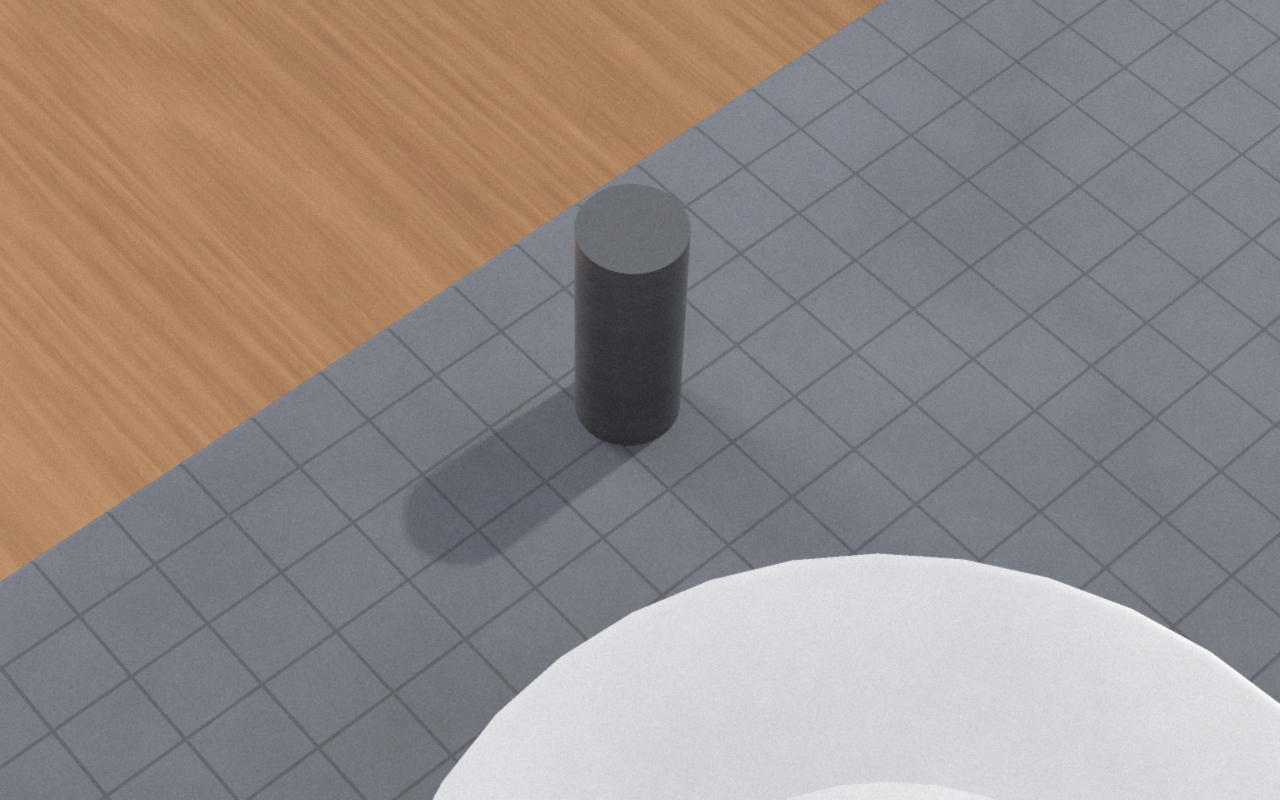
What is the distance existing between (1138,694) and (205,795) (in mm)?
192

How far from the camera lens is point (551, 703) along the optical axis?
1.536 feet

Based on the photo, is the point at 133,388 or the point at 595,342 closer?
the point at 595,342

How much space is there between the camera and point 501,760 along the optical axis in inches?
18.15

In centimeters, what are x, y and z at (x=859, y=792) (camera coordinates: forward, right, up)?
(47.6, 4.5, -8.0)

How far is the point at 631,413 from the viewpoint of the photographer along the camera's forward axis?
51.9cm

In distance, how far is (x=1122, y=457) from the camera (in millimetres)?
530

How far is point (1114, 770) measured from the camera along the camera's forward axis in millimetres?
473

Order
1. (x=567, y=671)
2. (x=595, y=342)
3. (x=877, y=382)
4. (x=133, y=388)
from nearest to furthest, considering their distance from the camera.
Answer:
(x=567, y=671)
(x=595, y=342)
(x=877, y=382)
(x=133, y=388)

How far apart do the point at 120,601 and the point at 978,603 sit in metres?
0.184

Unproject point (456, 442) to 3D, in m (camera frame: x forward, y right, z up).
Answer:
(0.529, -0.042, -0.010)

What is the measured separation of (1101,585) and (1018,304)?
7.9cm

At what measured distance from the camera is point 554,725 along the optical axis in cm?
46.7

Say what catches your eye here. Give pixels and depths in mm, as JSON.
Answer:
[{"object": "cylinder", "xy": [630, 312], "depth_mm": 489}]

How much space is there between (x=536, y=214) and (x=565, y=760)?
36.36 inches

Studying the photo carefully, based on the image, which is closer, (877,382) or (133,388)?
(877,382)

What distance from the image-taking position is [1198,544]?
0.517 meters

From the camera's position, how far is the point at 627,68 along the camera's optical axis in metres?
1.440
